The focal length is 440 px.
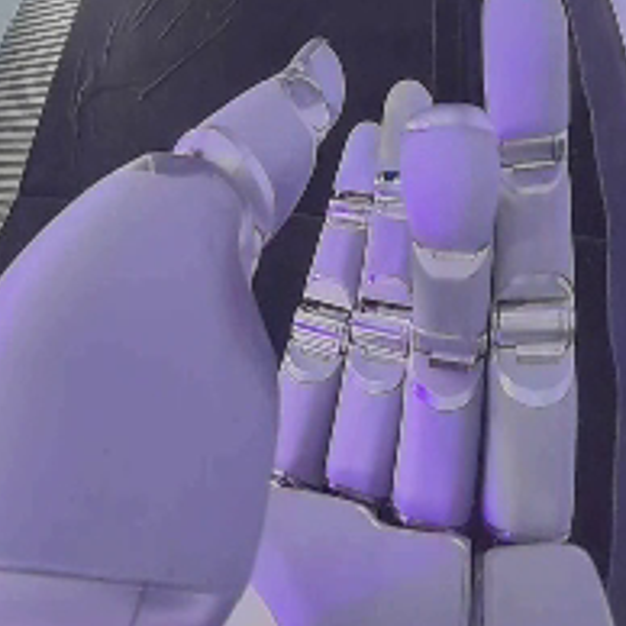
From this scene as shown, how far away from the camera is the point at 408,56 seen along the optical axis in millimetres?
821

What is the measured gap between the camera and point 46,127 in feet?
3.288

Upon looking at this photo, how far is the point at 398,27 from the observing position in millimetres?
839

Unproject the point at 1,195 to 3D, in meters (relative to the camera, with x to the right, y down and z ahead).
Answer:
(-0.922, -0.261, 1.060)

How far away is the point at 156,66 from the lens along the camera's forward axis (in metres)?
0.945

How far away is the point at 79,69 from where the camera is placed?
1.009m

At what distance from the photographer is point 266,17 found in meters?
0.905

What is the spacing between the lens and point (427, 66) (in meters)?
0.811

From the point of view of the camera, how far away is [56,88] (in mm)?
1018

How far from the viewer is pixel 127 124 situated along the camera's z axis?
36.84 inches
